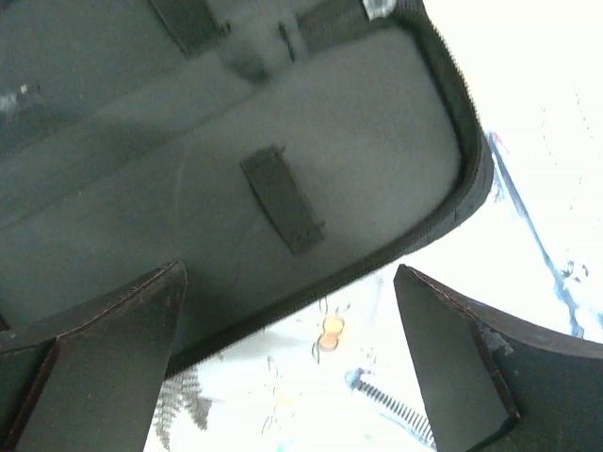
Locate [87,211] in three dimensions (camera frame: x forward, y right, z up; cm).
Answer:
(14.2, -8.0, 0.7)

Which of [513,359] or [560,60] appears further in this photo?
[560,60]

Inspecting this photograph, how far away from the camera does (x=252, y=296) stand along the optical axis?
6.14 inches

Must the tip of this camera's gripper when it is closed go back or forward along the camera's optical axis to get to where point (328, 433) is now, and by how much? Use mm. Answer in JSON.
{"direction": "forward", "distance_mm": 20}

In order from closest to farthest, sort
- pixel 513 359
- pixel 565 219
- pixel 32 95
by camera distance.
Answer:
pixel 513 359
pixel 32 95
pixel 565 219

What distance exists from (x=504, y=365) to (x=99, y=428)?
0.297 ft

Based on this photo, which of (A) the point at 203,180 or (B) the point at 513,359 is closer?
(B) the point at 513,359

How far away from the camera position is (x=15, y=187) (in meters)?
0.141

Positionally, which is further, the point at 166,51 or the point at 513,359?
the point at 166,51

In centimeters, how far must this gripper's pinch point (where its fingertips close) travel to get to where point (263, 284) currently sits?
1.4

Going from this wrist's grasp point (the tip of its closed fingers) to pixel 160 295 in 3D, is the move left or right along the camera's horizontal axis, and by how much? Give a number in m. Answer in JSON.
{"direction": "left", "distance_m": 0.043}

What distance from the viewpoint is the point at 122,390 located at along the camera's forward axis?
0.097 m

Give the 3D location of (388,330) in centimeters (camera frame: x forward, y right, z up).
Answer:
(16.5, 4.2, -4.5)

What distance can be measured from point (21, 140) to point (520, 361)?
0.172 meters

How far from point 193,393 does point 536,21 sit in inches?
8.50

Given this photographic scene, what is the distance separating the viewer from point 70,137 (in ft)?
0.456

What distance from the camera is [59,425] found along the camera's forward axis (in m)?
0.071

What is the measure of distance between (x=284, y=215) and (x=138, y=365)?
0.076 metres

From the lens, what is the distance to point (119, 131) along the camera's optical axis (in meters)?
0.140

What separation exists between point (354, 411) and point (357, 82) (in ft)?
0.474

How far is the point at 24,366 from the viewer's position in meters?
0.061

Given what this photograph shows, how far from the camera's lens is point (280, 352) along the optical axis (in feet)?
0.534

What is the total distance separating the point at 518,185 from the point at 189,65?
0.478ft

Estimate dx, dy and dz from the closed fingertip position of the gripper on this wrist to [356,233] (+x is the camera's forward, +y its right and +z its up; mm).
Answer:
(8, 28, 16)

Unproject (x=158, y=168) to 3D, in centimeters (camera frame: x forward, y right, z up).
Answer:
(14.0, -5.1, 2.3)

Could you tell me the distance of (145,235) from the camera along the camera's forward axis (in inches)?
5.84

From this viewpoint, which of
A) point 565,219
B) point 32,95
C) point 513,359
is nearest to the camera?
point 513,359
